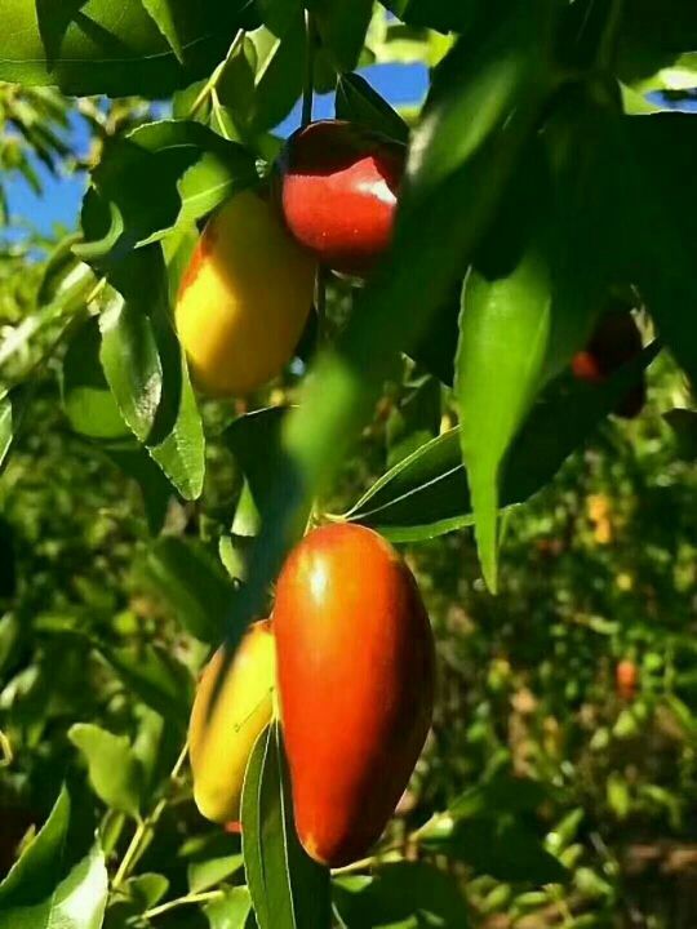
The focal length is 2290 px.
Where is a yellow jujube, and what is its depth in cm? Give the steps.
Position in the image: (244, 297)
Opposite edges: (226, 395), (260, 199)
Size in pixels = sqrt((260 - 226)**2 + (395 - 199)**2) = 199 px
Actual size ~ 3.2 cm
Depth = focal length * actual size / size in pixels = 2290 * 3.2 / 199 = 36.8 cm
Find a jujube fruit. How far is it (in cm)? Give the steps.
Position in the image: (349, 685)
Opposite edges: (349, 861), (351, 525)
Size in pixels = sqrt((351 - 349)**2 + (861 - 525)**2) = 336 px
Actual size ~ 4.8 cm
Depth = focal length * actual size / size in pixels = 2290 * 4.8 / 336 = 32.7 cm
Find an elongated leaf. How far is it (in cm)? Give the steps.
Position in the image: (529, 302)
Opposite edges: (491, 589), (584, 101)
Size in pixels = sqrt((584 - 491)**2 + (589 - 101)**2) = 497 px
Actual size ~ 5.6 cm
Depth = focal length * actual size / size in pixels = 2290 * 5.6 / 497 = 25.8 cm
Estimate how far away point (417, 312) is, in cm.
23.3
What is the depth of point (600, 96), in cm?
26.6
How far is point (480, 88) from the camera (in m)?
0.251
